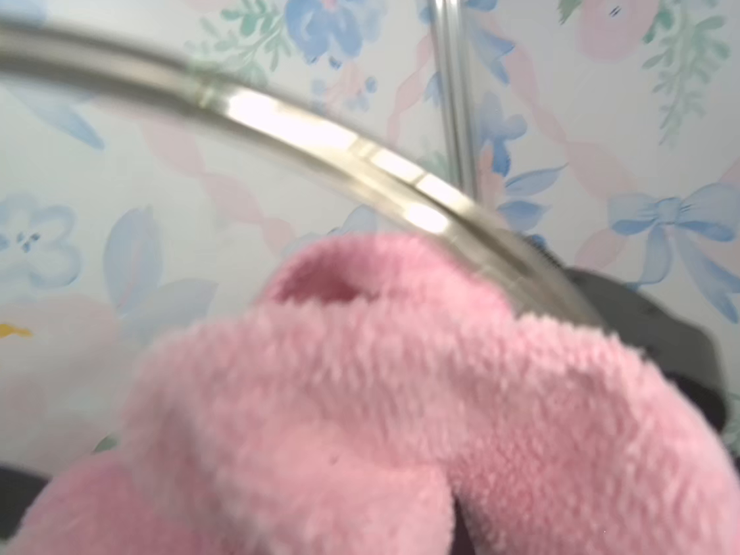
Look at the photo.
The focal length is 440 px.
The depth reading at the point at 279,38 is 19.4 inches.
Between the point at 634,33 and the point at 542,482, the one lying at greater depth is the point at 634,33.
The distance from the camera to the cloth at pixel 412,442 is 2.5 inches.
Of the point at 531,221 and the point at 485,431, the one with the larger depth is the point at 531,221.
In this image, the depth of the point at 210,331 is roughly 2.7 inches.
